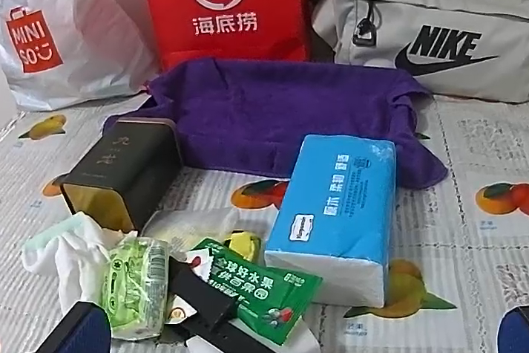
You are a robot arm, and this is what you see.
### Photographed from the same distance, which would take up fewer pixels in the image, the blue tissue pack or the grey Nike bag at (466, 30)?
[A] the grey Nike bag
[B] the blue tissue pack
B

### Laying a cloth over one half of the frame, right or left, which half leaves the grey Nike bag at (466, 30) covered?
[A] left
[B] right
B

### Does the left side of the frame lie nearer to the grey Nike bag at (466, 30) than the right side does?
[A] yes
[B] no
B

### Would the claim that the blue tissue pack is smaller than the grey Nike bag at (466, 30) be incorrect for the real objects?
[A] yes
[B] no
B

